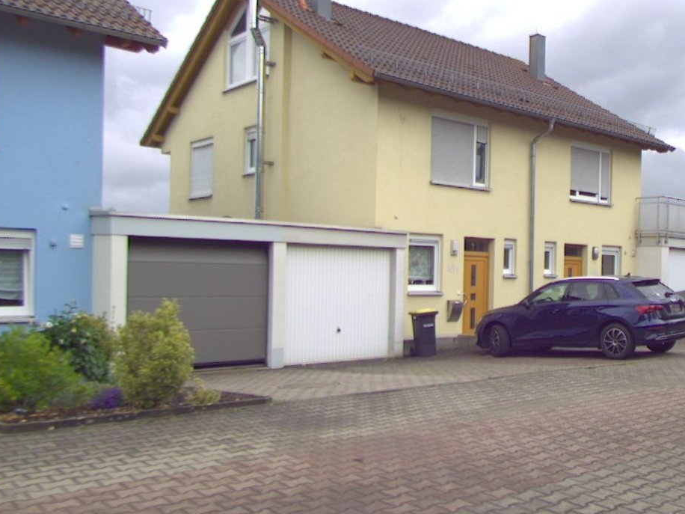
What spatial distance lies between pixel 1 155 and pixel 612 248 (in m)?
15.5

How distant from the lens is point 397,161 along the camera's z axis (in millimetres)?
15988

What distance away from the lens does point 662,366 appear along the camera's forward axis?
1026cm

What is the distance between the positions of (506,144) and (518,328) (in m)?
5.78

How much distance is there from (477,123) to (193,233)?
7.92 meters

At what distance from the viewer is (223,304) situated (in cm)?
1298

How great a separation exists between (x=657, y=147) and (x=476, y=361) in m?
12.5

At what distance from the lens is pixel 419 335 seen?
1502 cm

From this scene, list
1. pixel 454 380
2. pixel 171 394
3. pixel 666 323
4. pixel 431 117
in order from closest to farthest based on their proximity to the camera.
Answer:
pixel 171 394, pixel 454 380, pixel 666 323, pixel 431 117

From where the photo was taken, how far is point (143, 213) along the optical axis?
12077 mm

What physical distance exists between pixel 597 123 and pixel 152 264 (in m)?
12.2

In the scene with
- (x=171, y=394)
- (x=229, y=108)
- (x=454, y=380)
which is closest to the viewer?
(x=171, y=394)

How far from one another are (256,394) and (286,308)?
574 cm

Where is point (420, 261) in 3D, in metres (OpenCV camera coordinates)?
(1.79, 0.09, 16.73)

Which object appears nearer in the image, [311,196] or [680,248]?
[311,196]

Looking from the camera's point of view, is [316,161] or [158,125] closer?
[316,161]

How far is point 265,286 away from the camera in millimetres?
13405

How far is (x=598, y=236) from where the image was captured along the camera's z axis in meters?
20.1

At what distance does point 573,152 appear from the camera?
19.6 m

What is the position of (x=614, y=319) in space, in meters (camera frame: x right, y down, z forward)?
(4.77, 1.06, 12.48)

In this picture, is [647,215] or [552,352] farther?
[647,215]

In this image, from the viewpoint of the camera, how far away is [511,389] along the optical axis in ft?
27.1

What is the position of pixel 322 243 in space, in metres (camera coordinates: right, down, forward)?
(-0.33, -0.24, 14.08)
